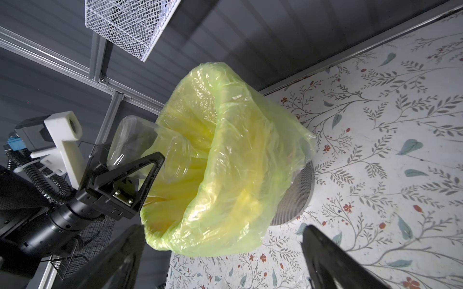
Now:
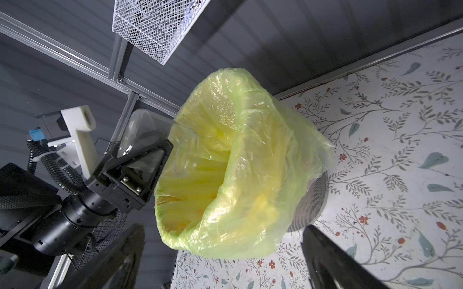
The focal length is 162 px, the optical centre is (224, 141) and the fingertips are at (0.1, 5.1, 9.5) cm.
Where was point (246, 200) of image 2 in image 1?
[227, 196]
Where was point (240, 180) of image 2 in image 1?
[219, 176]
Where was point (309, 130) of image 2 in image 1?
[290, 122]
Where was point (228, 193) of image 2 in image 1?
[208, 189]
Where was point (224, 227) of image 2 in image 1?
[206, 224]
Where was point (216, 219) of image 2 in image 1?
[197, 216]
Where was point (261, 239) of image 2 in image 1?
[245, 233]
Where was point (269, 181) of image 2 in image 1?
[250, 175]
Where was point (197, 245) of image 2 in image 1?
[180, 244]
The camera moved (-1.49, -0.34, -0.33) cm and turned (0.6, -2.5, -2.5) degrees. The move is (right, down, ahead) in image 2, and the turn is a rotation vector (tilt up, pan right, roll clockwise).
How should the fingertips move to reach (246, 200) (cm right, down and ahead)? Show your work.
Match in image 1: (227, 196)
Lens distortion: small
Corrected for the turn = (227, 196) rotated by (-0.6, 2.5, 2.5) degrees = (232, 198)
Shift in x = 232 − 246 = -14 px
Pixels from centre = 232 − 224 = 8 px
Depth = (focal length × move right − pixels from centre × move ahead) / shift = (162 × (-1.49) − 8 × (-0.33)) / (-14) = (-241.38 − (-2.64)) / (-14) = -238.74 / (-14) = 17.1 cm
Right of the camera ≈ 2.3 cm
Down from the camera ≈ 5.8 cm
Offset = (right, down, depth) − fingertips = (2.3, 5.8, 17.1) − (0.1, 5.1, 9.5) = (2.2, 0.7, 7.6) cm
Between the fingers? no
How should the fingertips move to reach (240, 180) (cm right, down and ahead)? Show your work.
Match in image 1: (219, 176)
Lens distortion: small
Corrected for the turn = (219, 176) rotated by (-0.6, 2.5, 2.5) degrees = (225, 178)
Shift in x = 225 − 240 = -15 px
Pixels from centre = 225 − 224 = 1 px
Depth = (focal length × move right − pixels from centre × move ahead) / shift = (162 × (-1.49) − 1 × (-0.33)) / (-15) = (-241.38 − (-0.33)) / (-15) = -241.05 / (-15) = 16.1 cm
Right of the camera ≈ 1.6 cm
Down from the camera ≈ 3.6 cm
Offset = (right, down, depth) − fingertips = (1.6, 3.6, 16.1) − (0.1, 5.1, 9.5) = (1.5, -1.5, 6.6) cm
Between the fingers? no
